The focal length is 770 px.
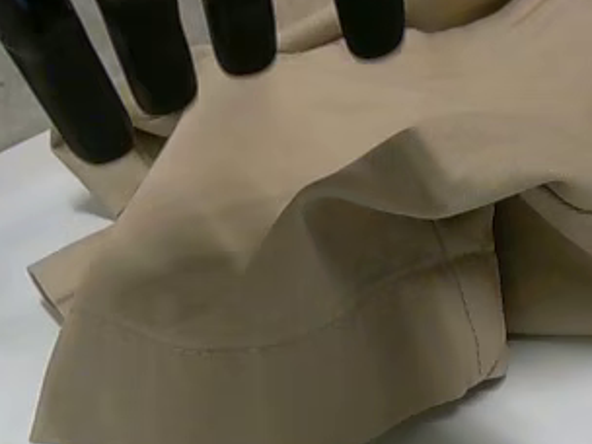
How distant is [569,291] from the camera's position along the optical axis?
0.192 m

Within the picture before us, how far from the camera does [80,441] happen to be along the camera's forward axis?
195 millimetres

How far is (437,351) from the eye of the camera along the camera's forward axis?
0.604 ft

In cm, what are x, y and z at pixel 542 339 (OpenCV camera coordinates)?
(6.7, 3.2, 20.0)

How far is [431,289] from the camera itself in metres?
0.184

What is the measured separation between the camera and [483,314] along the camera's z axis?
0.187 m

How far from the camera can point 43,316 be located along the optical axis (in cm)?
34.1

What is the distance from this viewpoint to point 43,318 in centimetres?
33.9

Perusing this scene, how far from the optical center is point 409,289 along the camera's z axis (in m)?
0.183

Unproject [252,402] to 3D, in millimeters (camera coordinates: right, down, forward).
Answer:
(-11, 44, 185)
